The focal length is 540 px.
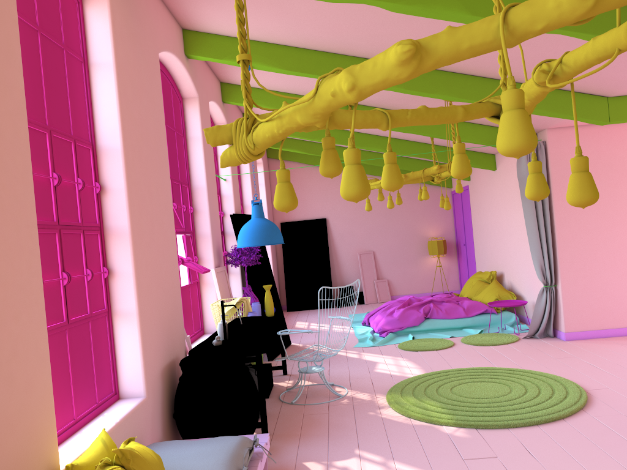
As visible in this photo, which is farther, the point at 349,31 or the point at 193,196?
the point at 193,196

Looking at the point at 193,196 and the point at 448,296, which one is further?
the point at 448,296

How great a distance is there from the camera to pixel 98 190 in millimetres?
3803

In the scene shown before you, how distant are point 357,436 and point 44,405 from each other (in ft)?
9.24

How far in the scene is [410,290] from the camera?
13.5 m

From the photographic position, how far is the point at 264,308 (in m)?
8.22

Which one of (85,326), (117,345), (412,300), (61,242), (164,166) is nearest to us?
(61,242)

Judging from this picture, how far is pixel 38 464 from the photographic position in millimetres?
2452

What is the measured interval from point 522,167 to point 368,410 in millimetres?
4261

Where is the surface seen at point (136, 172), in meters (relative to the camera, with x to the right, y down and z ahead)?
(-1.33, -0.52, 4.07)

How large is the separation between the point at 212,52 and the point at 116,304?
3.24m

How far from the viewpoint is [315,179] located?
44.6ft

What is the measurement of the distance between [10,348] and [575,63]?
2.43m

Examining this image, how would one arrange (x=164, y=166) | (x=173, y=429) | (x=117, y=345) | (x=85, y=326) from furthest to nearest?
1. (x=164, y=166)
2. (x=173, y=429)
3. (x=117, y=345)
4. (x=85, y=326)

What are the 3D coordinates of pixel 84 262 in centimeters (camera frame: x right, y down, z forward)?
(-149, 14, 353)

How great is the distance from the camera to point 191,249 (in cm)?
634

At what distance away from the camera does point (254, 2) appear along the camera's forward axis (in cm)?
489

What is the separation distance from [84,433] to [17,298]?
1161 mm

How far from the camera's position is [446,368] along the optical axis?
6.61m

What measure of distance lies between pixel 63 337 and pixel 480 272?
894 cm

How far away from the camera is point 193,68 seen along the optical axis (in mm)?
6294

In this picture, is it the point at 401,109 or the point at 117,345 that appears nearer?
the point at 401,109

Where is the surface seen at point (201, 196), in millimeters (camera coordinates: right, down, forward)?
(-1335, -529, 6451)
